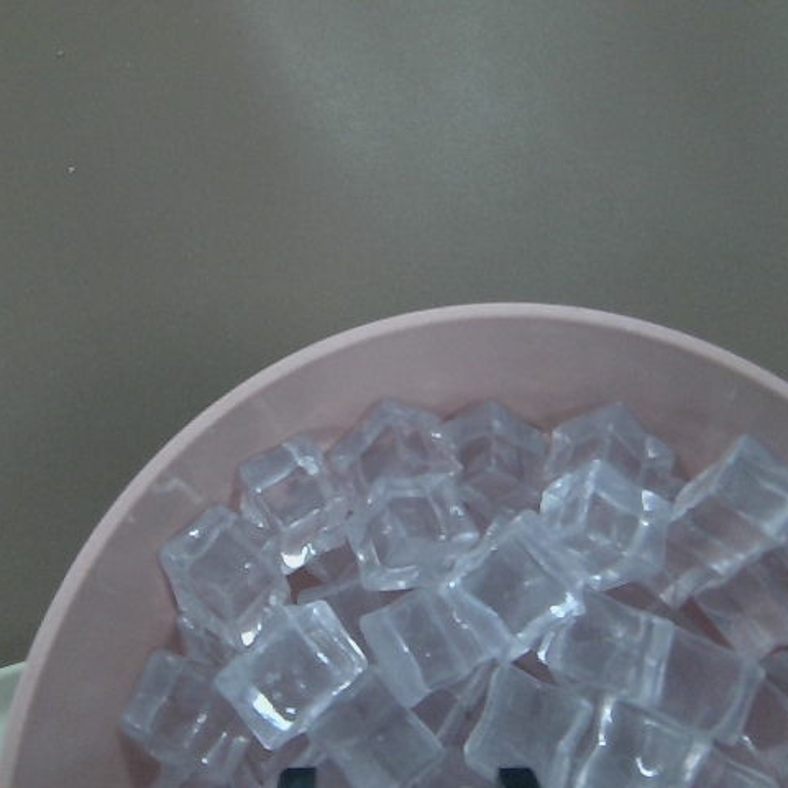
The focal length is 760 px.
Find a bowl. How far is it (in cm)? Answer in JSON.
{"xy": [555, 361], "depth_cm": 18.0}
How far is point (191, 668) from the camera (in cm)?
17.2
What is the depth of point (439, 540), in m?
0.181
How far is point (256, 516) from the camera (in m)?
0.178
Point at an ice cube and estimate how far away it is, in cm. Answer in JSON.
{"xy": [304, 657], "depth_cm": 17.2}
